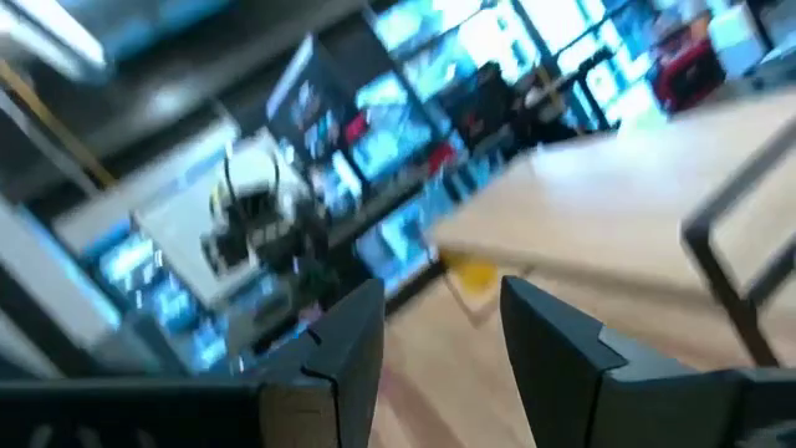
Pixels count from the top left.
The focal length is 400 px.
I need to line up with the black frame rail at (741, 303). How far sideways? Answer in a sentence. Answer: The sideways correction needed to align the end effector with the black frame rail at (741, 303) is 124 millimetres to the right.
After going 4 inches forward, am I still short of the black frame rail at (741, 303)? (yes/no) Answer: No
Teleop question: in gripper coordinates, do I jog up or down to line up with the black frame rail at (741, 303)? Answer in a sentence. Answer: In gripper coordinates, pointing straight at the black frame rail at (741, 303) requires the gripper to move down.
